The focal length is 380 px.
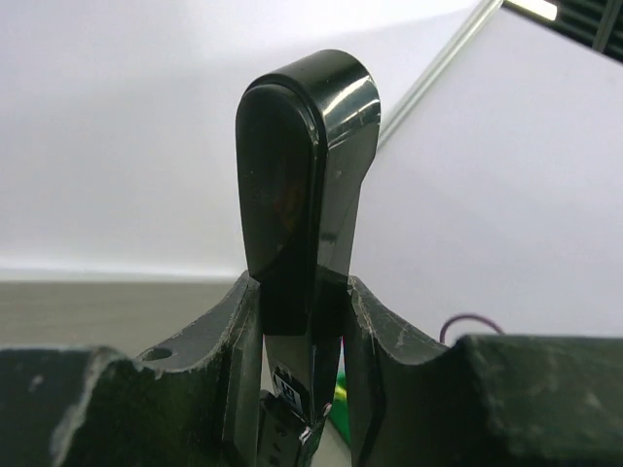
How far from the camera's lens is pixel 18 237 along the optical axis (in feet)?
1.742

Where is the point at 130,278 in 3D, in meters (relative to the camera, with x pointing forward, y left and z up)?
(0.710, 0.339, -0.081)

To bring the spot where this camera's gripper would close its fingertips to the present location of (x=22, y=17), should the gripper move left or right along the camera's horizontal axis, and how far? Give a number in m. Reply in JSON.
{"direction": "left", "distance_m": 0.288}

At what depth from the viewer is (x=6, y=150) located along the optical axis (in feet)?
1.471

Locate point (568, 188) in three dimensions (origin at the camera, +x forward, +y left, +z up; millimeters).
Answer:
(809, -547, 101)

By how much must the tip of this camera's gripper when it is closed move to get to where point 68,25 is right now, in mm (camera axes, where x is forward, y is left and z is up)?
(261, 261, 246)

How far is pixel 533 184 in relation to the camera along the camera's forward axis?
2.755 feet

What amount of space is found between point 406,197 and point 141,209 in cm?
62.1

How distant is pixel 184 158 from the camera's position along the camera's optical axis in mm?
641

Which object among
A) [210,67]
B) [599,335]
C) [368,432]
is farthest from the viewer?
[599,335]

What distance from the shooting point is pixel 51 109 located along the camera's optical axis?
45.2 cm

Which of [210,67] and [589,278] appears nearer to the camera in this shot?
[210,67]

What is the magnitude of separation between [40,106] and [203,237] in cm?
41.7

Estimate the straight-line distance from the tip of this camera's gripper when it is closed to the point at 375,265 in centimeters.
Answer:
85.9

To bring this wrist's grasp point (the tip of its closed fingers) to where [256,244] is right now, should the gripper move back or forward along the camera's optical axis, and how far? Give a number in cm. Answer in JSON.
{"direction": "back", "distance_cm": 3.7}

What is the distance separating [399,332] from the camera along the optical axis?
0.089m

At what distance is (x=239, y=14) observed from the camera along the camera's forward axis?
0.538 m

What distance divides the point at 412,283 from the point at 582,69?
597mm

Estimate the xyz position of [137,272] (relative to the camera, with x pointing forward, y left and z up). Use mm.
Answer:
(738, 339, -72)

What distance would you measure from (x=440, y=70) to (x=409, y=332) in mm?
999

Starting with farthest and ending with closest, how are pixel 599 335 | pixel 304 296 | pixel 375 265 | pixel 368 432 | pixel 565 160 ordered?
pixel 375 265 > pixel 565 160 > pixel 599 335 > pixel 304 296 > pixel 368 432

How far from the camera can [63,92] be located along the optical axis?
1.473ft

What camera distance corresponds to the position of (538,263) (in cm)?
82.3

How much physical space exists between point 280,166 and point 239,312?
0.040 metres

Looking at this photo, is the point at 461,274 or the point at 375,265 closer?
the point at 461,274

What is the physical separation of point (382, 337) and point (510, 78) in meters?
0.986

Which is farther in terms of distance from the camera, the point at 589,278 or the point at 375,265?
the point at 375,265
